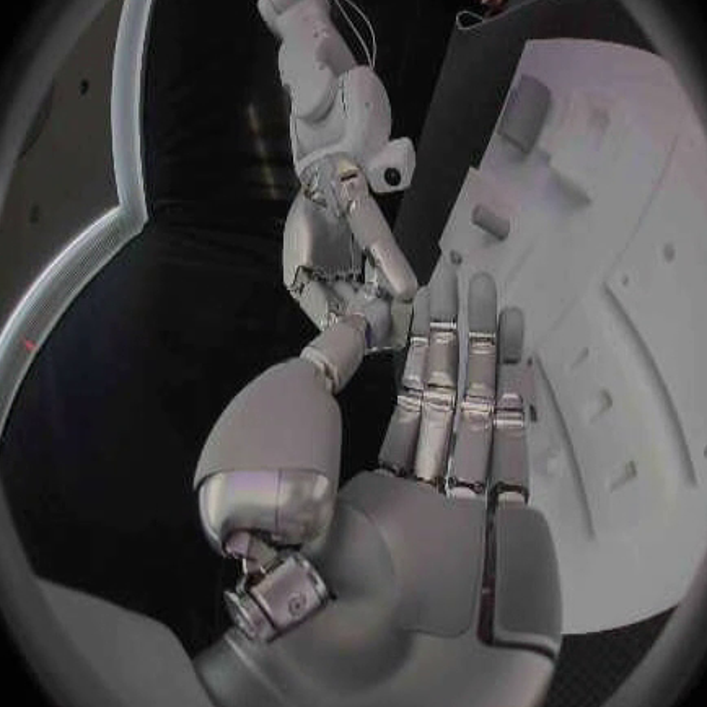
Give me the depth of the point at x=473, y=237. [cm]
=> Approximately 21.0 cm.
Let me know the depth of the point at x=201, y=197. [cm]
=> It's roughly 107.4 cm from the lens.
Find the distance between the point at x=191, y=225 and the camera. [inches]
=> Approximately 45.3 in.
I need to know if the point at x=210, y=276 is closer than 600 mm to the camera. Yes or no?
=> No
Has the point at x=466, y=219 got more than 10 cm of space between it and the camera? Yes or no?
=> Yes
